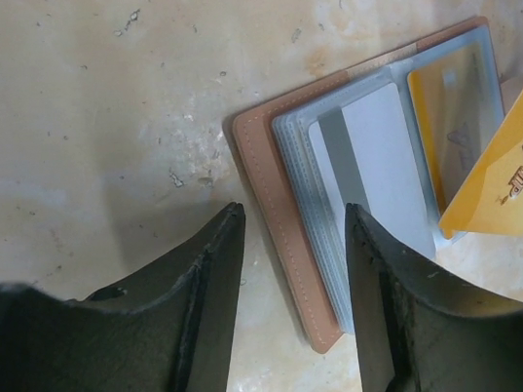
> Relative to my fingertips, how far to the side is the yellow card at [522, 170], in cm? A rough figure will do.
right 10cm
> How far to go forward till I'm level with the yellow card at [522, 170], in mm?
about 32mm
